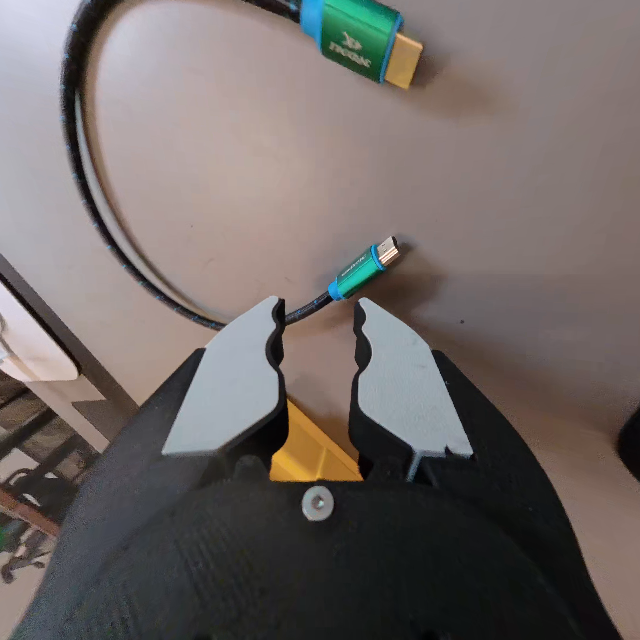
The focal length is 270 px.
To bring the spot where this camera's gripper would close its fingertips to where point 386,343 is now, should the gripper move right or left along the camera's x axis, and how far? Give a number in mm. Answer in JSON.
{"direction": "right", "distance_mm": 24}

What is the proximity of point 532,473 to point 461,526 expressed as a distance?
2.5 centimetres

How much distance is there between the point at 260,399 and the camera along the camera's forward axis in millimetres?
75

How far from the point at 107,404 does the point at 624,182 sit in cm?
46.6

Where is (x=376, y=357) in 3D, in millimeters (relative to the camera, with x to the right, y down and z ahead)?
(19, 12, 90)

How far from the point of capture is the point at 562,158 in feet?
0.34

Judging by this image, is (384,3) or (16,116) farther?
(16,116)

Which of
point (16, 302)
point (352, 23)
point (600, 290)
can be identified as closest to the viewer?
point (352, 23)

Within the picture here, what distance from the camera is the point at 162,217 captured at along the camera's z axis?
0.17 m

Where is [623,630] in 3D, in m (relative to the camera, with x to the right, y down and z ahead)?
(0.302, 0.309, 0.267)

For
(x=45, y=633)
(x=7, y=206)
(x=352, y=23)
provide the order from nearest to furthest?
(x=45, y=633), (x=352, y=23), (x=7, y=206)

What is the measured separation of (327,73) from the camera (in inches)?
4.28

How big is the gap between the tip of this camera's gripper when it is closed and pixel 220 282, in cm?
7.7

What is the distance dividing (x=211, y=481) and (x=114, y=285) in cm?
21.4

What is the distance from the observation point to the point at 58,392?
35.1 centimetres

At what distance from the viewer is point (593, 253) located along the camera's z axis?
0.377 ft

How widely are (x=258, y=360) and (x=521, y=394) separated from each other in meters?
0.16

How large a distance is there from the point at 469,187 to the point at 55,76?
214 millimetres

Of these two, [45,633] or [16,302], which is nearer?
[45,633]

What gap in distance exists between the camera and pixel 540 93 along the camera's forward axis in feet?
0.31

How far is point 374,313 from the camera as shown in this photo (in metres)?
0.11

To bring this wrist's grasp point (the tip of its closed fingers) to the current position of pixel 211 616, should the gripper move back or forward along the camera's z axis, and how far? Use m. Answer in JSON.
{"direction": "back", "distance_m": 0.106}

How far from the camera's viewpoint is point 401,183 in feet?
0.40

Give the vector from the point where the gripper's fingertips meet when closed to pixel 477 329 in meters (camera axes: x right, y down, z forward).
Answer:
(0.087, 0.014, 0.003)

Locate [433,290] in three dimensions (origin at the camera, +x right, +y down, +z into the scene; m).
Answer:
(0.060, -0.016, 0.143)

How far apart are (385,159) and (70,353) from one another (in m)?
0.36

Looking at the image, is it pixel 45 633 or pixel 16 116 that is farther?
pixel 16 116
